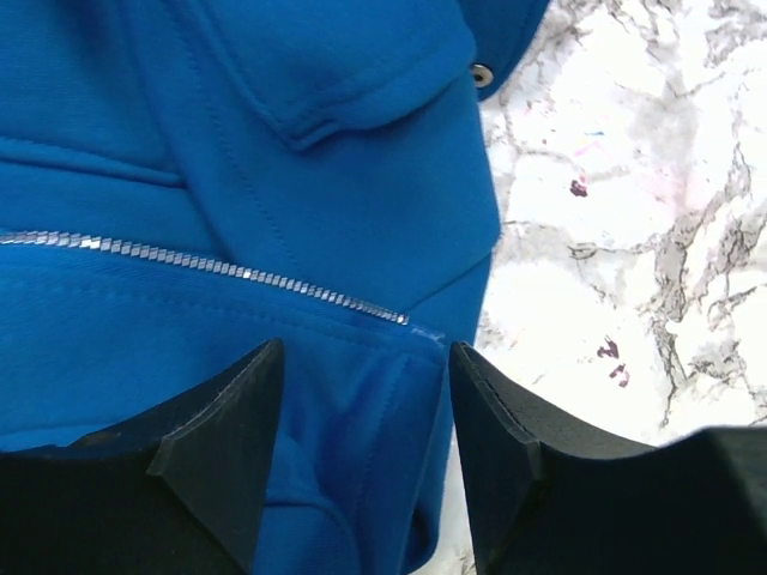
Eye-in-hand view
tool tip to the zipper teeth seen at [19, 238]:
9.8 centimetres.
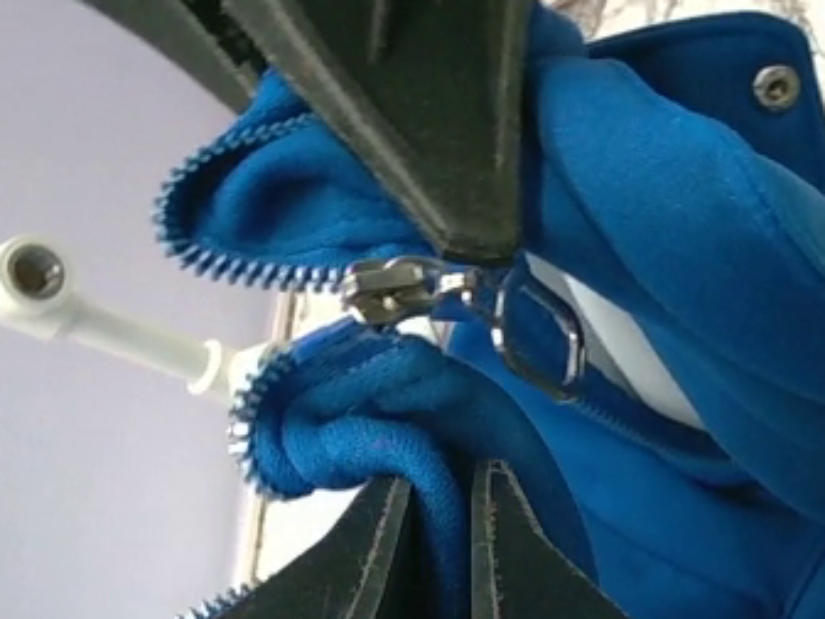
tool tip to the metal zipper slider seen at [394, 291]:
3.1 centimetres.
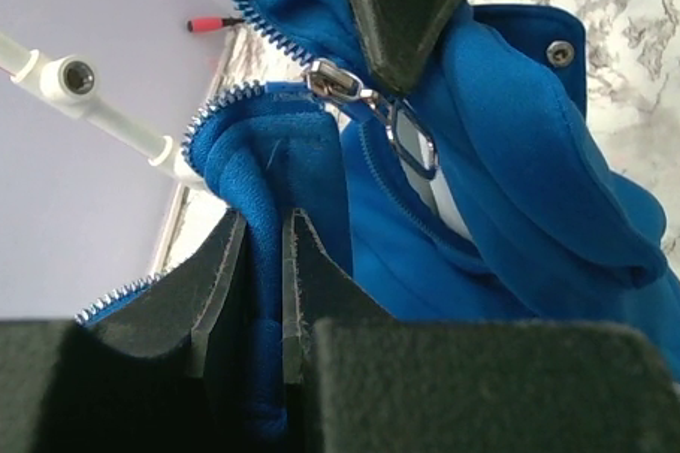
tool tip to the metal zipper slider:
4.0 centimetres.
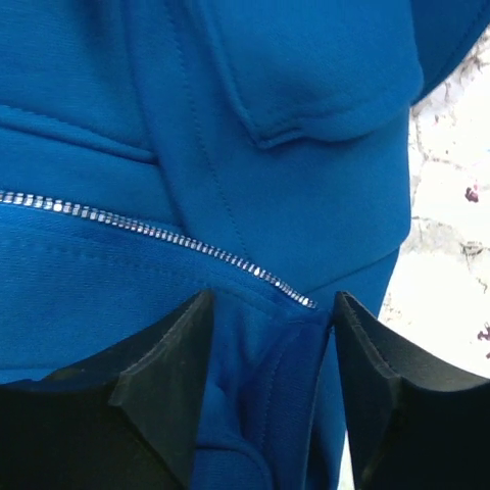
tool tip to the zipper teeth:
8.6 centimetres.
